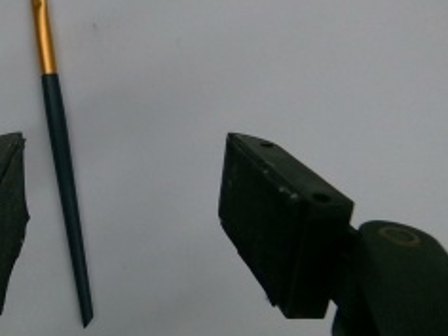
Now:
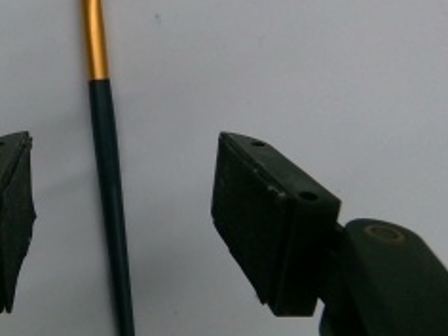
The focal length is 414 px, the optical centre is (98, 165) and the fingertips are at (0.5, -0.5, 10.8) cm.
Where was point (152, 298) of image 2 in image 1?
[107, 262]
